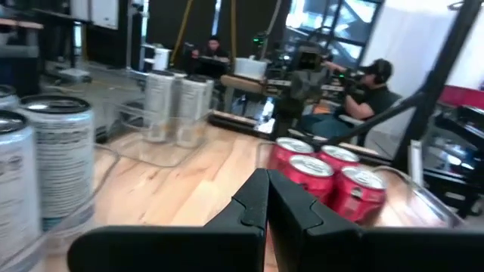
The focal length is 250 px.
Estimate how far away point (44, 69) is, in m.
3.19
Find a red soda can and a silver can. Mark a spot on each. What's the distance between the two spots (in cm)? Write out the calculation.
Red soda can: at (335, 155), depth ≈ 33.0 cm
Silver can: at (59, 114), depth ≈ 20.7 cm
Gap in the image plane ≈ 28.4 cm
Depth gap = 33.0 − 20.7 = 12.3 cm
Straight-line distance = √(gap in the image plane² + depth gap²) = √(28.4² + 12.3²) = 30.9 cm
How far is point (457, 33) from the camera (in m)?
0.57
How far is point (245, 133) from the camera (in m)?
0.65
